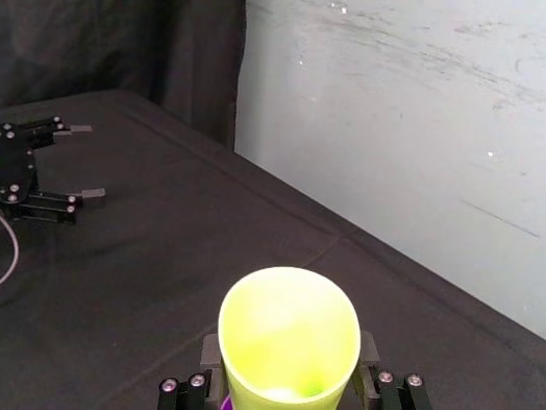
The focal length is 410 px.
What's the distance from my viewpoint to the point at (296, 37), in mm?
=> 827 mm.
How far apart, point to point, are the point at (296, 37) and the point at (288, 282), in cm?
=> 74.9 cm.
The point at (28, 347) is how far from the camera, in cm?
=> 32.6 cm.
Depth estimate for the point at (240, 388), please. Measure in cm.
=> 14.8 cm.
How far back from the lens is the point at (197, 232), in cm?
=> 47.1 cm.
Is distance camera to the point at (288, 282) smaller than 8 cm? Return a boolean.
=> False
